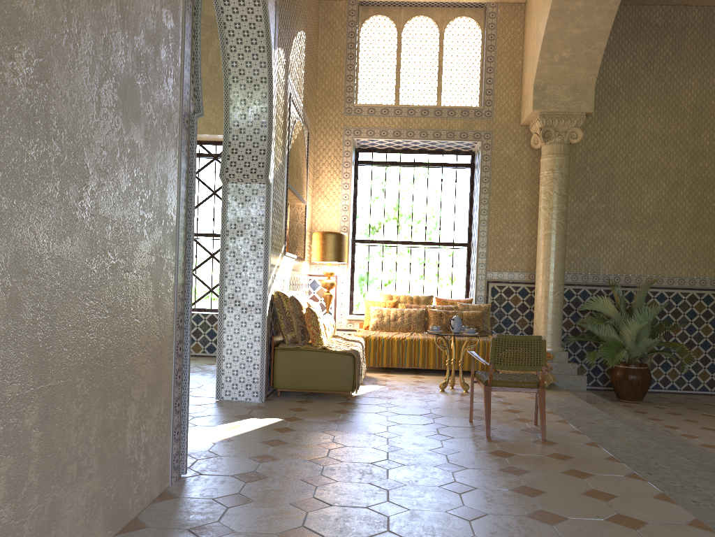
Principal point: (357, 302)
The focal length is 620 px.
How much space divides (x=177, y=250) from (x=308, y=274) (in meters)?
8.57

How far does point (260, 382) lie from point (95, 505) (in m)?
5.04

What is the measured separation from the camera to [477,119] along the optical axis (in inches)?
532

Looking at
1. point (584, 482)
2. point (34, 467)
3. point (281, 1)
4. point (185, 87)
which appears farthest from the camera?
point (281, 1)

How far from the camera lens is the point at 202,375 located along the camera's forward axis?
36.5 ft

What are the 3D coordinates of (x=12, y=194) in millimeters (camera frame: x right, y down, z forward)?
(-1570, -492, 2812)

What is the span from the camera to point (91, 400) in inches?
144

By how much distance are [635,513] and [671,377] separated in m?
9.79

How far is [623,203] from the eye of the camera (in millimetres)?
13414

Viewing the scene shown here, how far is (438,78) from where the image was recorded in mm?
13784

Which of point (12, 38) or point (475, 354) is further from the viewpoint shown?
point (475, 354)

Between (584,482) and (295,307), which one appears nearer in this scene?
(584,482)

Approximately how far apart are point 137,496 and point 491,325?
33.8 feet

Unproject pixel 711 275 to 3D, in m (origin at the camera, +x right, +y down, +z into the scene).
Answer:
(7.66, -0.60, 13.36)

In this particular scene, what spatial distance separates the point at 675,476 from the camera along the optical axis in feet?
19.4

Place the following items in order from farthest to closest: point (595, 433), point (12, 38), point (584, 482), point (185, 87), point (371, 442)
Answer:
point (595, 433) > point (371, 442) > point (584, 482) > point (185, 87) > point (12, 38)

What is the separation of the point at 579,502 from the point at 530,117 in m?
9.72

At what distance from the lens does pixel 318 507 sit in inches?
186

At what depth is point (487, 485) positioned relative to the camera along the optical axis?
5.40 m

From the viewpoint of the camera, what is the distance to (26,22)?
113 inches

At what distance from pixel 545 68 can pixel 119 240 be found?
1056cm

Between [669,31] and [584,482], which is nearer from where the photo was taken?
[584,482]

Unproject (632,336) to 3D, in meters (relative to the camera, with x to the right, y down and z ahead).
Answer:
(5.22, 0.64, 11.73)
